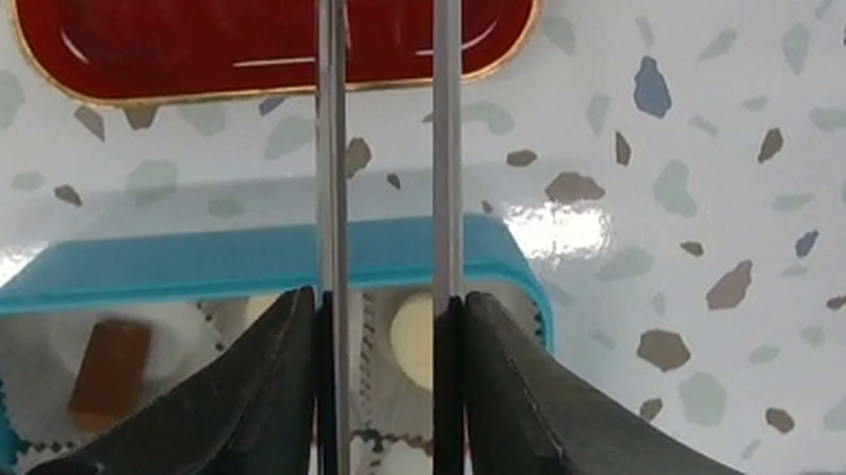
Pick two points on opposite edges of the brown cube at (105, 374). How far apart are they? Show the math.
True size ≈ 2.1 cm
Edge pixels: (82, 367), (142, 387)
Apparent size = √((142 - 82)² + (387 - 367)²) = 63 px
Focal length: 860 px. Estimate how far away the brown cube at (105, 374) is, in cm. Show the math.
Depth = focal length × true size / apparent size = 860 × 2.1 / 63 = 28.7 cm
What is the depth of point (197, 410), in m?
0.091
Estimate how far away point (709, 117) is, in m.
0.304
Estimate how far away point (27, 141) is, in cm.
29.8
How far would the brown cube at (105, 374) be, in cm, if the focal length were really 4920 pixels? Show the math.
Depth = focal length × true size / apparent size = 4920 × 2.1 / 63 = 164.0 cm
